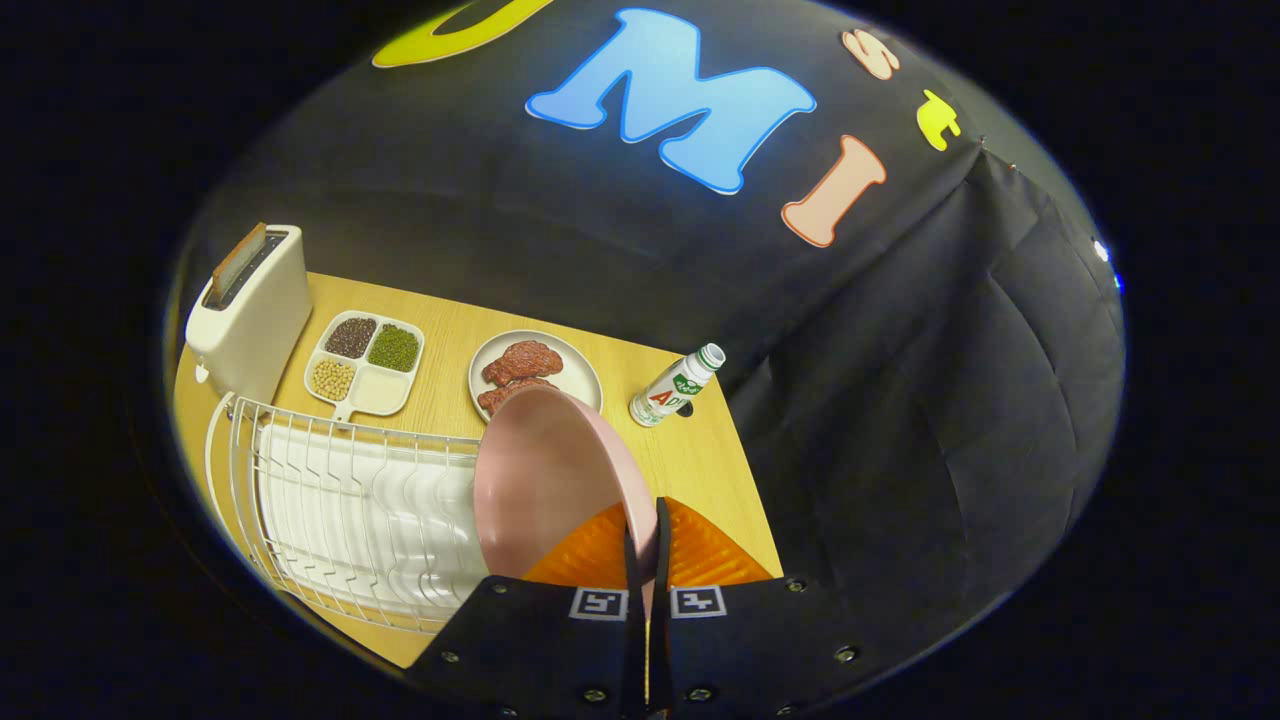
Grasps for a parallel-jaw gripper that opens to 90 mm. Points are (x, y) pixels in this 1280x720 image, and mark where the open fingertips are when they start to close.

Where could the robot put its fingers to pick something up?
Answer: [[687, 347], [715, 381]]

